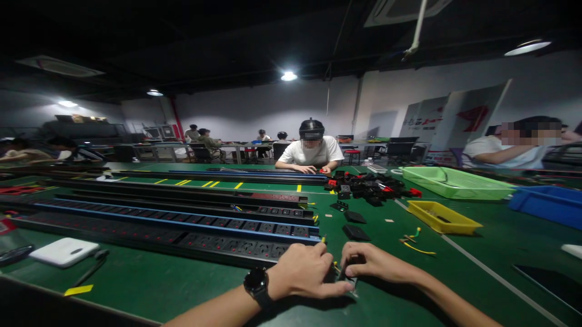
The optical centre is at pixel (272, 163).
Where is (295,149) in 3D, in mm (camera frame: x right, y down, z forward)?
(205, -170, 1277)

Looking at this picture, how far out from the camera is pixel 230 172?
1.062 metres

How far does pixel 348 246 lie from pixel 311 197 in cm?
35.6

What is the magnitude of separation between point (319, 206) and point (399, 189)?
466mm

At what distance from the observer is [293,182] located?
2.908 ft

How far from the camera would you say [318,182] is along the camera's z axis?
844 millimetres

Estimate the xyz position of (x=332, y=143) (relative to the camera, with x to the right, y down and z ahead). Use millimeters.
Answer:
(498, -225, 1181)

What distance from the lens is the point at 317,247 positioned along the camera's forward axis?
323 millimetres

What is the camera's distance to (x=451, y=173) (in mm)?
894

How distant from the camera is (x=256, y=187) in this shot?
884 mm

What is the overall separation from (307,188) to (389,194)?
387 millimetres

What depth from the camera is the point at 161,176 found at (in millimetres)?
1150

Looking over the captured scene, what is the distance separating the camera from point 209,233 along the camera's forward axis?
0.421 metres

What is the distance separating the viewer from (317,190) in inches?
31.14

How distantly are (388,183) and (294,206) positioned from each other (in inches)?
23.91

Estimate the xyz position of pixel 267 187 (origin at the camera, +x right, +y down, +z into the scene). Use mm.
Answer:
(-33, 190, 869)
